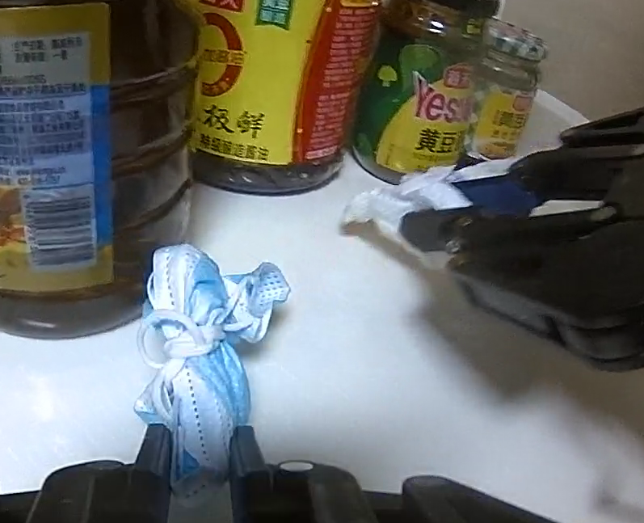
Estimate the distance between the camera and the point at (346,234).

30.5 cm

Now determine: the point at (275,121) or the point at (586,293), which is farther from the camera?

The point at (275,121)

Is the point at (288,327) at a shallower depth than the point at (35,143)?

No

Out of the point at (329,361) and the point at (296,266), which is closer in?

The point at (329,361)

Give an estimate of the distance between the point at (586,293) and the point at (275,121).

17.8 cm

